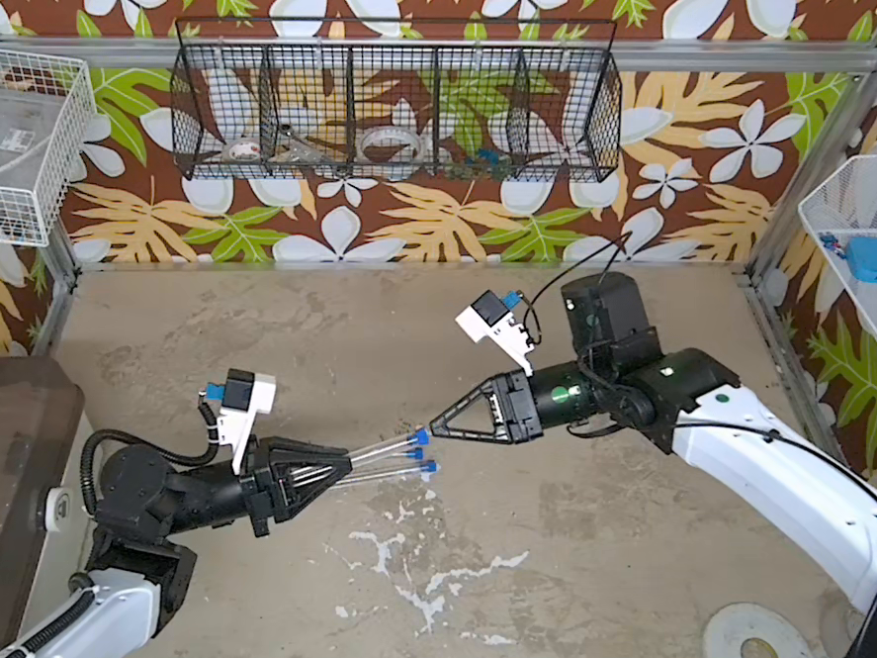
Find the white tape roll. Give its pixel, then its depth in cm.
(750, 649), 84.0 cm
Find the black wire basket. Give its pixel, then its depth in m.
(265, 100), 0.987 m
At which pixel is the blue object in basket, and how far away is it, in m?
(872, 259), 0.871 m
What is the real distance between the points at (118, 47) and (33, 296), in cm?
45.4
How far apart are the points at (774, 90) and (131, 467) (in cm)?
97.4
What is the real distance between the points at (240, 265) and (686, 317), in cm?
75.6
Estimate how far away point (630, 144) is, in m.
1.08
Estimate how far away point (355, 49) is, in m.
0.93
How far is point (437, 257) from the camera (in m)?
1.26
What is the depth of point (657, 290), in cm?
121.8
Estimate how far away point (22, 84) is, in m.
0.95
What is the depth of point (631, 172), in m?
1.12
